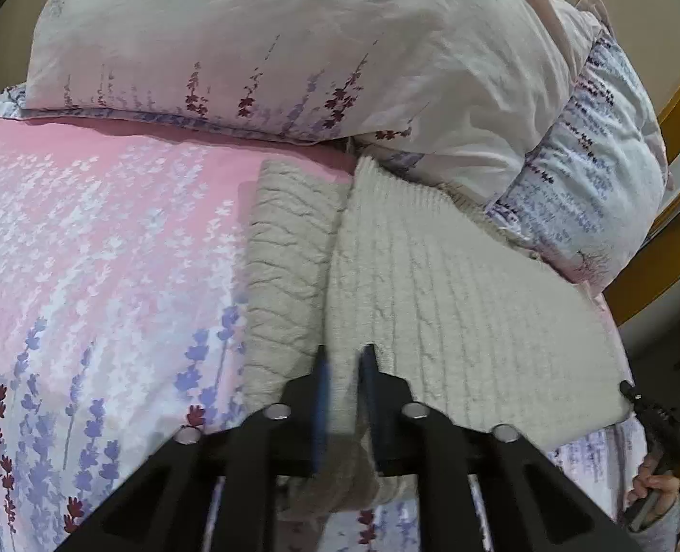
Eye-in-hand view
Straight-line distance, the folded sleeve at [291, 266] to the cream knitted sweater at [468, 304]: 109 mm.
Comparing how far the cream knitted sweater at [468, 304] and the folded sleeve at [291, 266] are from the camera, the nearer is the folded sleeve.
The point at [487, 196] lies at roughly 262 mm from the camera.
